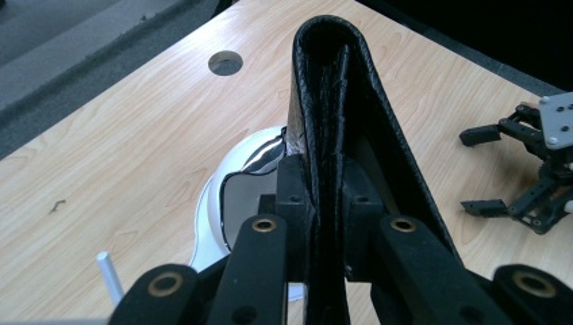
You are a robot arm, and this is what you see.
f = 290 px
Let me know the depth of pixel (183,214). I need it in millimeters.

Around 318 millimeters.

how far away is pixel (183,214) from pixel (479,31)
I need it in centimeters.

Around 118.4 centimeters.

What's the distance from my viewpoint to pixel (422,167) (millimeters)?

Around 355 millimeters.

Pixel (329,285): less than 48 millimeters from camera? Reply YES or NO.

NO.

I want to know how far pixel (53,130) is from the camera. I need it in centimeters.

Around 36.0 centimeters.

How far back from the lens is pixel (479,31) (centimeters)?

Around 102.8 centimeters.

